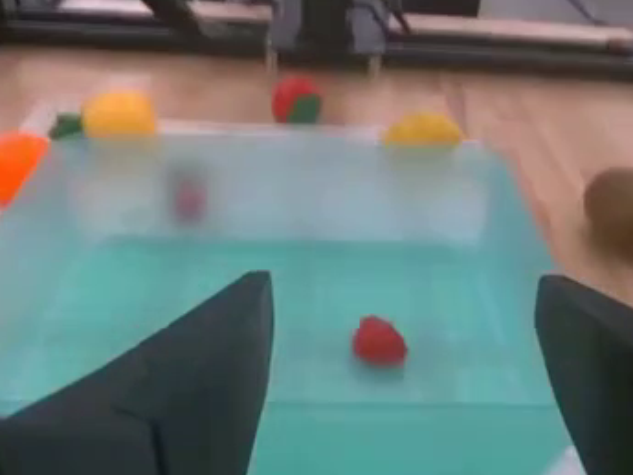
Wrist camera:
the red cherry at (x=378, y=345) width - 1.0 inches
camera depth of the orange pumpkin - 14.9 inches
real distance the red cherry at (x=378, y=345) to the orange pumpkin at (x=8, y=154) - 10.5 inches
